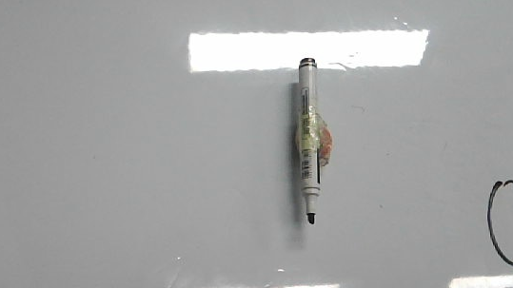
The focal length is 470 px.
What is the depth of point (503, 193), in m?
0.389
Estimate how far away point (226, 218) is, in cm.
35.7
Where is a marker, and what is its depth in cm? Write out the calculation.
Pixel: (313, 136)
Endpoints: (313, 59), (313, 223)
Span in pixels = 223 - 59 = 164 px
Physical span ≈ 13.2 cm
Depth = focal length * physical span / span in pixels = 470 * 13.2 / 164 = 37.8 cm
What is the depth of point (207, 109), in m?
0.380
